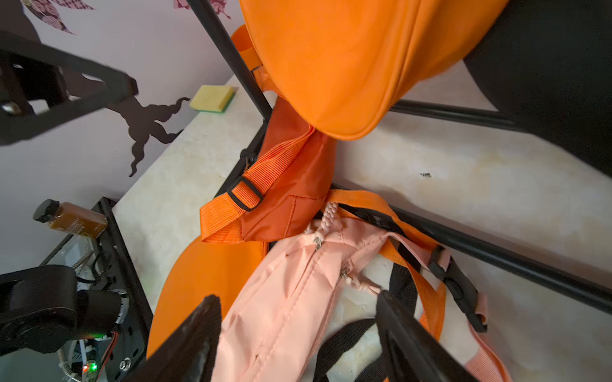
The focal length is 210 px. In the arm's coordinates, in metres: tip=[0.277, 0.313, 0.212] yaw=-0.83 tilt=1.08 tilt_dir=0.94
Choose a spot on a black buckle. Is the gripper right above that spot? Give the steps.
Black buckle: pixel (243, 179)
Where the gripper would land: (356, 323)
Error right in the picture ≈ -0.110 m
Error up in the picture ≈ 0.145 m
Picture right, in the arm's axes = (cos(yaw), sin(yaw)) = (cos(-0.83), sin(-0.83)) = (0.675, -0.738)
Picture up, in the arm's axes = (-sin(yaw), cos(yaw)) = (0.738, 0.675)
Move = error right · picture right + error up · picture up = -0.110 · (0.675, -0.738) + 0.145 · (0.738, 0.675) = (0.033, 0.179) m
Target = tip + move = (0.277, 0.313) + (0.033, 0.179) = (0.310, 0.492) m
Length of the move = √(0.033² + 0.179²) = 0.182 m
Lined up (within 0.02 m)? 0.182 ≥ 0.02, so no
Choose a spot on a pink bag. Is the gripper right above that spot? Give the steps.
Pink bag: pixel (279, 314)
Where the gripper would land: (356, 323)
Error right in the picture ≈ -0.066 m
Error up in the picture ≈ 0.005 m
Picture right, in the arm's axes = (cos(yaw), sin(yaw)) = (cos(-0.83), sin(-0.83)) = (0.675, -0.738)
Picture up, in the arm's axes = (-sin(yaw), cos(yaw)) = (0.738, 0.675)
Move = error right · picture right + error up · picture up = -0.066 · (0.675, -0.738) + 0.005 · (0.738, 0.675) = (-0.041, 0.052) m
Target = tip + move = (0.277, 0.313) + (-0.041, 0.052) = (0.236, 0.365) m
Length of the move = √((-0.041)² + 0.052²) = 0.066 m
Lined up (within 0.02 m)? 0.066 ≥ 0.02, so no
